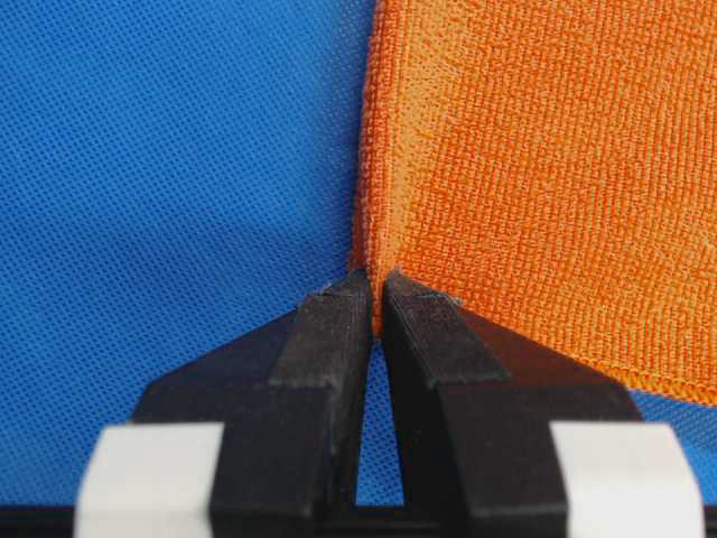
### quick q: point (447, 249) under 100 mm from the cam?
No

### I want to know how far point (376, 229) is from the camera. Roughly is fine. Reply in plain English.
Around 165 mm.

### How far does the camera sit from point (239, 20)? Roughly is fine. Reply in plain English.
Point (239, 20) sits about 169 mm away.

